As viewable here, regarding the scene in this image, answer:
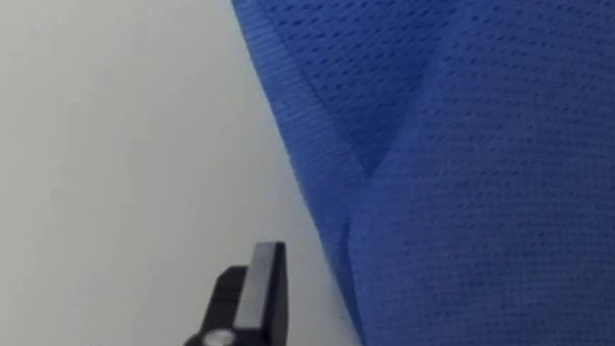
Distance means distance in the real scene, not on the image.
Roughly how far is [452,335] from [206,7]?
0.131 m

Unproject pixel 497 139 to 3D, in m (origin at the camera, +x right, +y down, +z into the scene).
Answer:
(0.056, -0.010, 0.205)

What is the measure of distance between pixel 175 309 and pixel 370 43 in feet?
0.301

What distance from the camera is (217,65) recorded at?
0.179m

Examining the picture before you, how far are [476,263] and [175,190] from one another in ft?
0.319

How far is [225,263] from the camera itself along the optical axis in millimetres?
198

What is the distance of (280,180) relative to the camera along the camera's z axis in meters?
0.195

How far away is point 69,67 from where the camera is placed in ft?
0.553

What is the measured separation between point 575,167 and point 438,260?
5.3 centimetres

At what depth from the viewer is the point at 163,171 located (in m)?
0.184

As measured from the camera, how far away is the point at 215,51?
0.583 feet

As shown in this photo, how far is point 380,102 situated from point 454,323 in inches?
3.20

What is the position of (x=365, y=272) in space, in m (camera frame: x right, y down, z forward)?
(0.017, 0.029, 0.207)

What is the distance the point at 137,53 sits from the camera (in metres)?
0.172

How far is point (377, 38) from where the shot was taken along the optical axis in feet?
0.608

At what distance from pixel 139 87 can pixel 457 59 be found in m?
0.085

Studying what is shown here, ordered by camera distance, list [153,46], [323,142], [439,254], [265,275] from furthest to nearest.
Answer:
[439,254]
[323,142]
[153,46]
[265,275]

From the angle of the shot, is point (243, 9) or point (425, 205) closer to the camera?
point (243, 9)

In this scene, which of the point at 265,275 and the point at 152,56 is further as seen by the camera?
the point at 152,56

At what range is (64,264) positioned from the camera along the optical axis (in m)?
0.184

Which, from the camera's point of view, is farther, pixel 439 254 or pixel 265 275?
pixel 439 254

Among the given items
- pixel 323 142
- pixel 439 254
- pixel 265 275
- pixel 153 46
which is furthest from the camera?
pixel 439 254

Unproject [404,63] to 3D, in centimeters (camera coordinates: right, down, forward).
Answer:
(2.6, -3.0, 19.0)
